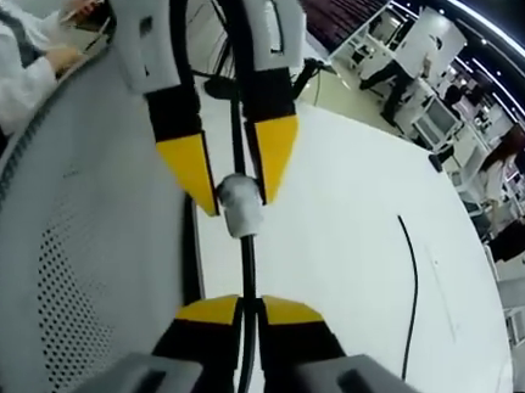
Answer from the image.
<question>What does the gland near 239,198 measure lengthwise? Reply in plain English.</question>
<answer>Along its longest axis, the gland near 239,198 measures 3.1 cm.</answer>
<question>Test: the gland near 239,198 width greater than 0.84 cm? Return a boolean.</question>
<answer>True</answer>
<question>I want to know how far the gland near 239,198 is from the camera. Reply in plain English.</question>
<answer>The gland near 239,198 is at a depth of 12.0 cm.</answer>
